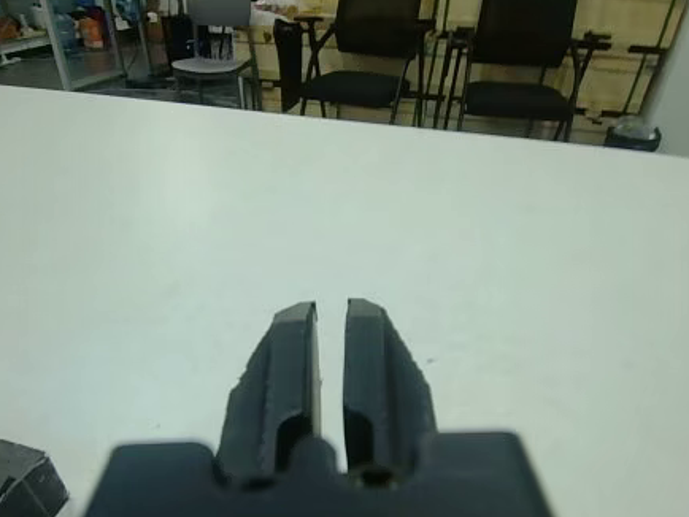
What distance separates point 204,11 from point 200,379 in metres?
2.695

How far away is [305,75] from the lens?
2462 millimetres

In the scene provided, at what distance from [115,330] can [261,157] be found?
0.913 ft

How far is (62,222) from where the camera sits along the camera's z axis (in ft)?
1.164

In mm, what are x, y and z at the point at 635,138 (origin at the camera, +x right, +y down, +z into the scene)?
(1295, -523, 2237)

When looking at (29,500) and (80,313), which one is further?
(80,313)

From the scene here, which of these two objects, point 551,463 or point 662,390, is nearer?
point 551,463

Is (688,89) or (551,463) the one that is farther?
(688,89)

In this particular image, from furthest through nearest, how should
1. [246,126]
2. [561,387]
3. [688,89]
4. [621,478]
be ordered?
1. [688,89]
2. [246,126]
3. [561,387]
4. [621,478]

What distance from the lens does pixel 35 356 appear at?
230 mm

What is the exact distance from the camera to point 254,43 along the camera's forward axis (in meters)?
2.638

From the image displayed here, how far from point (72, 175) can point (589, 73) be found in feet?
8.372

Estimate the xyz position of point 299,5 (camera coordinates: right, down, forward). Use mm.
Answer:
(-239, -1302, 2671)

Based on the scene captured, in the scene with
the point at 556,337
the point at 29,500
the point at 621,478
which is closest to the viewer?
the point at 29,500

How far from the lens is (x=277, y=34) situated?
2.244 m

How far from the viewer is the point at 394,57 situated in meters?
2.481

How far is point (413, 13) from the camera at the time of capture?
92.32 inches

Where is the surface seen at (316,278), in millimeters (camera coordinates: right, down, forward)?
(-18, 13, 302)

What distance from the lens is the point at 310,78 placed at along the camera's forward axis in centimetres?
237.7

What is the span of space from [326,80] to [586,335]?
2.255 metres

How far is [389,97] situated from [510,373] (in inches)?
82.48

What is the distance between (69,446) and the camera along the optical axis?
0.601 ft

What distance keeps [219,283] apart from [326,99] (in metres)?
2.074
